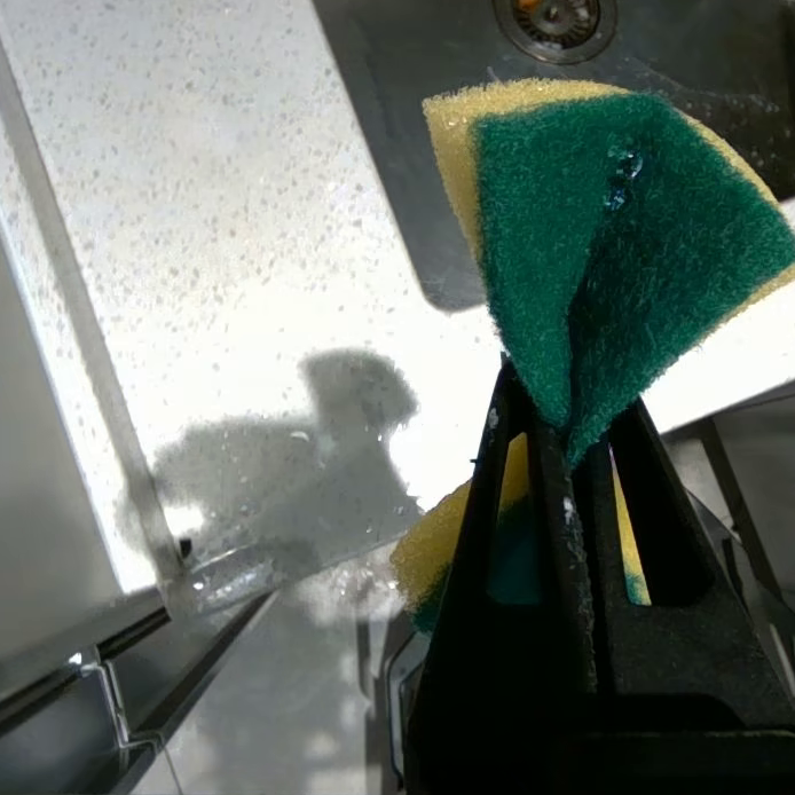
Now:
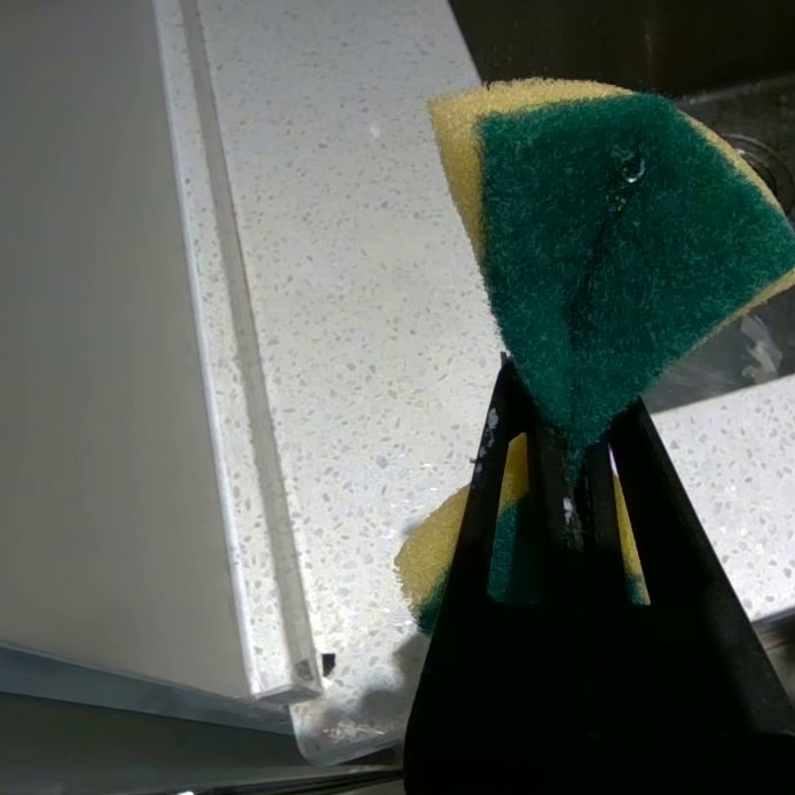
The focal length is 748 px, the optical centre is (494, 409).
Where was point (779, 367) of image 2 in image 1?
hidden
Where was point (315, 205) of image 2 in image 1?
[111, 84]
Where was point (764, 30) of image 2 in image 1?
out of view
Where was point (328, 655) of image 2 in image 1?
[184, 541]
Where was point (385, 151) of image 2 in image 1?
[182, 17]
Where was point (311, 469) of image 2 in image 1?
[146, 377]
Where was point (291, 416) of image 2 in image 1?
[119, 325]
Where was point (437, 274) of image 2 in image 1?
[251, 170]
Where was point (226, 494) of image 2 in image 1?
[69, 420]
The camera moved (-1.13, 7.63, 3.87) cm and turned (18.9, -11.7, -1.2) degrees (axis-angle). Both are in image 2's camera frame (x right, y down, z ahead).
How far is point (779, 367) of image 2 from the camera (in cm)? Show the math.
Same point in image 1: hidden, so can't triangulate
Estimated depth ≈ 56.0 cm
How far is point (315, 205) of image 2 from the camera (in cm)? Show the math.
Same point in image 1: (111, 84)
Lens distortion: small
Corrected for the turn = (111, 84) rotated by (-18.9, 11.7, 1.2) degrees = (313, 357)
Shift in y = 357 - 205 = 152 px
Pixels from centre = 357 - 409 = -52 px
Depth = (focal length * move down - pixels from centre * move ahead) / shift = (748 * 7.63 - (-52) * 3.87) / 152 = (5707.24 - (-201.24)) / 152 = 5908.48 / 152 = 38.9 cm
